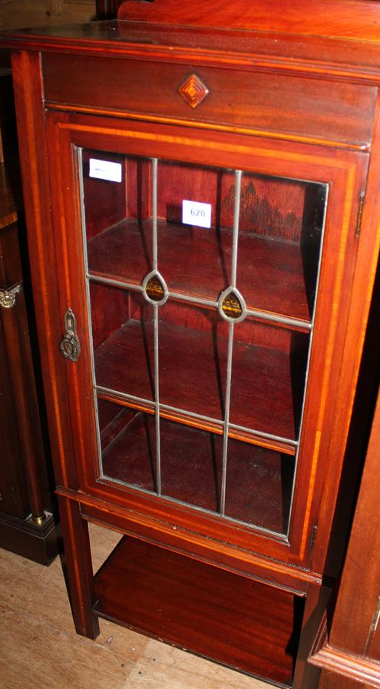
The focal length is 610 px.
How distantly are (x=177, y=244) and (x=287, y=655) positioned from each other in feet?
3.05

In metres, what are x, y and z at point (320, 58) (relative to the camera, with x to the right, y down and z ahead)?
(0.15, -0.33, 0.70)

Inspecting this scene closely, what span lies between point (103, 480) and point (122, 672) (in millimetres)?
520

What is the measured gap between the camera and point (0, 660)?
1407 mm

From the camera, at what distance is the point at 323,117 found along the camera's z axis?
71 cm

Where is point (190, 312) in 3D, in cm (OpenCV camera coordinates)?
(0, -5, 102)

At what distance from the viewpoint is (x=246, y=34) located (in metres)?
0.88

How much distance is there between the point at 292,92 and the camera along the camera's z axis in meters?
0.72

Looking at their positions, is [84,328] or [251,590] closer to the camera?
[84,328]

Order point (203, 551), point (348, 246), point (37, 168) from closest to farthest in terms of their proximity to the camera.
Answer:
1. point (348, 246)
2. point (37, 168)
3. point (203, 551)

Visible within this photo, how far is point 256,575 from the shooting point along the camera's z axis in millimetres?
1091

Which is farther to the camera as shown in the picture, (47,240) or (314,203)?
(47,240)

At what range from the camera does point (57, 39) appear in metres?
0.80

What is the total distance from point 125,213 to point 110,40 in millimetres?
269

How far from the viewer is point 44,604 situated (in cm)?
154

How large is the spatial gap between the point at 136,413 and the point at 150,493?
0.19 meters

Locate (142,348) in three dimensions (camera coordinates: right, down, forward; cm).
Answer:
(-9, 1, 116)

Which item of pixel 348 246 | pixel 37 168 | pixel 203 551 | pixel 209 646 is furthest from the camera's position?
pixel 209 646

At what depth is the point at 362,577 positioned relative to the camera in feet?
2.67

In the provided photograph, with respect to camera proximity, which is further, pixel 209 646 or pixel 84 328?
pixel 209 646

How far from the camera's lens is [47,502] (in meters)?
1.62

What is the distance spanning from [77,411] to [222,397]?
26cm

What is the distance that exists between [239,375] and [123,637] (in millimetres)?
796
